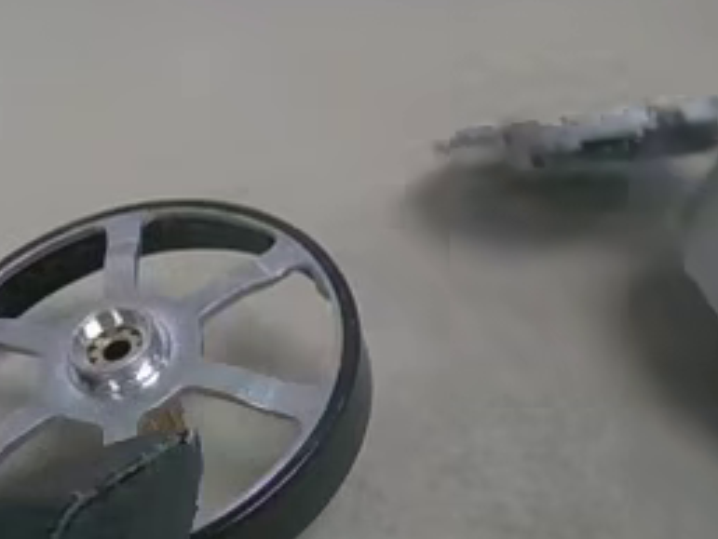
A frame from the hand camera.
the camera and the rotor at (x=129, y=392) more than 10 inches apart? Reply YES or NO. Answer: NO
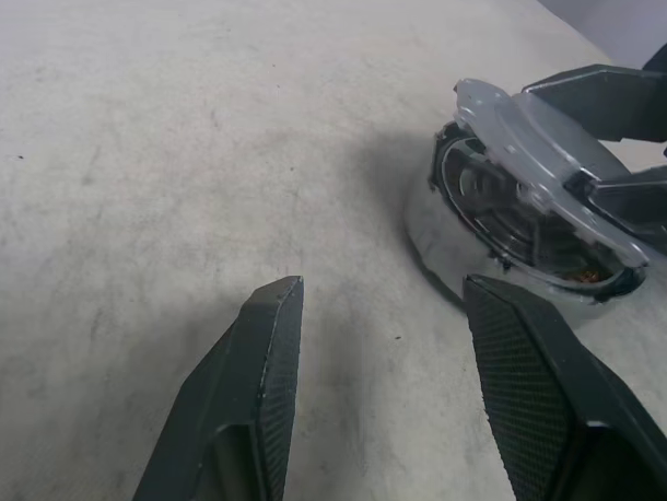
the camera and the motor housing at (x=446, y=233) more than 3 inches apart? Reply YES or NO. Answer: YES
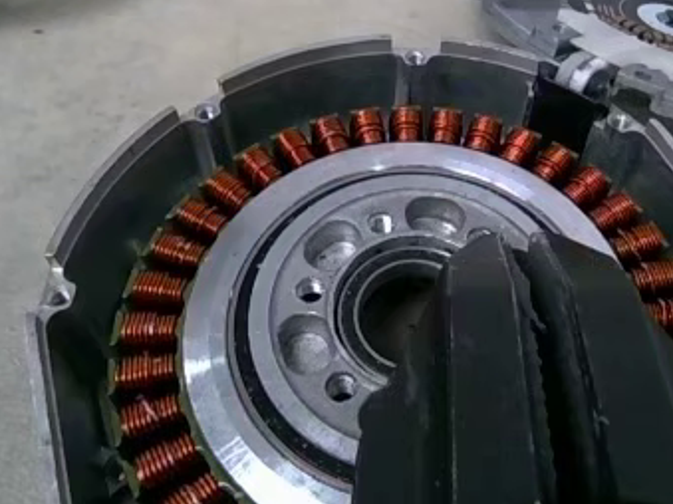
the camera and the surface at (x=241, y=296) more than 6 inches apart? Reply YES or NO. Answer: NO
